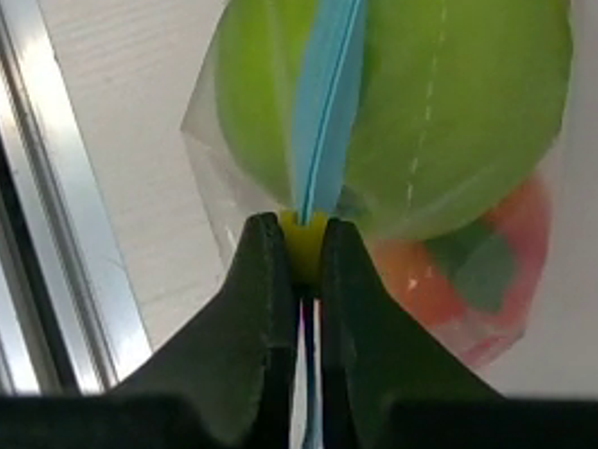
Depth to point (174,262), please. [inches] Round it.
Roughly 14 in.
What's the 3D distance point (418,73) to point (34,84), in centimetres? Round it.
Roughly 24 cm.
